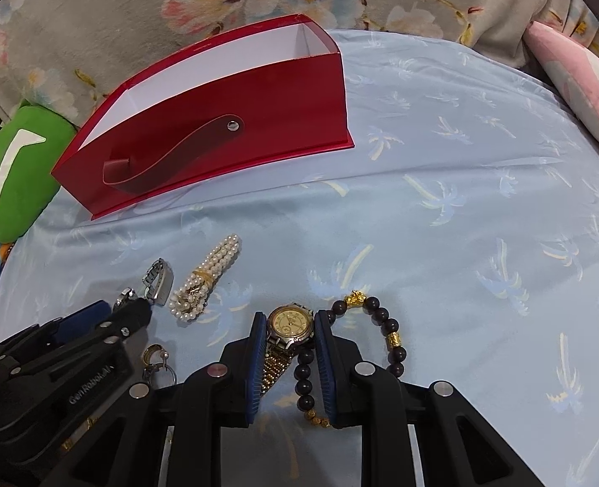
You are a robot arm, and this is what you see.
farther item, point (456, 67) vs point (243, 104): Point (456, 67)
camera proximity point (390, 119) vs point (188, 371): Point (188, 371)
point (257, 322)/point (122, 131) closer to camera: Point (257, 322)
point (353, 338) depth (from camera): 12.7 cm
